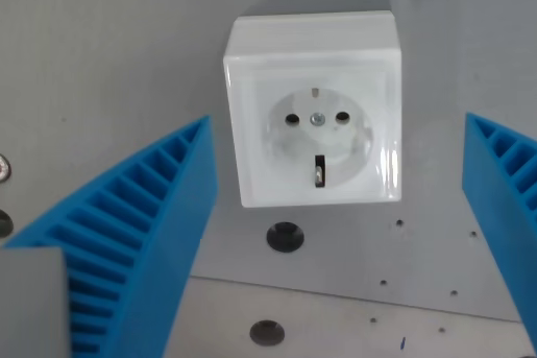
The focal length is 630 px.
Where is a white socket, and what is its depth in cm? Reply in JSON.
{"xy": [314, 79], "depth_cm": 21.5}
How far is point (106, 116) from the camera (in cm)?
27.2
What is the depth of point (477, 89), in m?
0.27
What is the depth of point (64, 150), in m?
0.28
